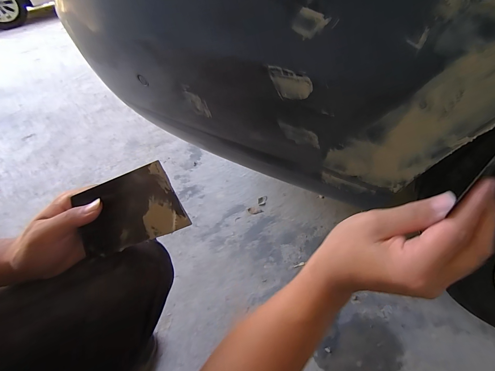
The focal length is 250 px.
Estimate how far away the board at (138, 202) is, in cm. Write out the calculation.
Edges: (78, 233), (175, 193)
Physical size: about 11.0 cm
Size in the image = sqrt((175 - 78)^2 + (233 - 193)^2) = 105 px
Distance from the camera = focal length * physical size / size in the image = 250 * 11.0 / 105 = 26.2 cm
